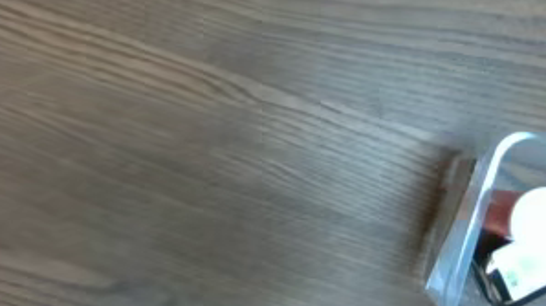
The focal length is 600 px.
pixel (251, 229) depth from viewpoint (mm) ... 424
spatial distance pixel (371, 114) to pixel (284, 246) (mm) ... 112
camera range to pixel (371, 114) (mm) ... 423
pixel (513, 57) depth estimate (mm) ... 423
